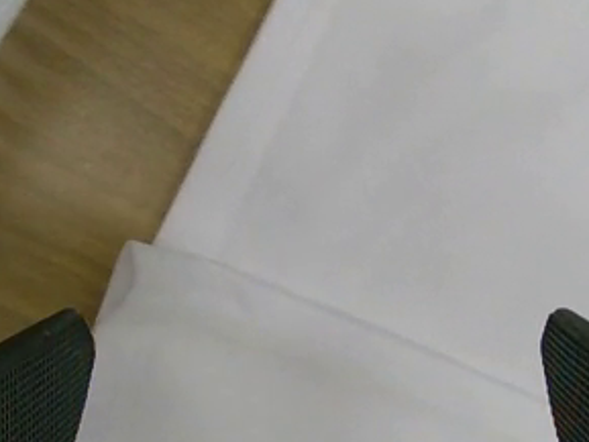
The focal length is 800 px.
Need depth of pixel (x=274, y=355) from the camera. A rough figure will do.
=> ~25 centimetres
Please report the distance between the lens and pixel (x=23, y=70). A rough figure will do.
=> ~23 centimetres
Pixel (x=88, y=341) is how far from pixel (x=437, y=90)? A rough figure will do.
=> ~16 centimetres
How much farther than pixel (x=88, y=345) is pixel (x=437, y=90) from the camera? A rough figure will do.
=> ~11 centimetres
What's the additional depth of pixel (x=426, y=194) compared with pixel (x=88, y=341)? A rough figure will do.
=> ~11 centimetres
How far is pixel (x=88, y=345) located from pixel (x=367, y=1)? A rough figure will do.
=> ~16 centimetres
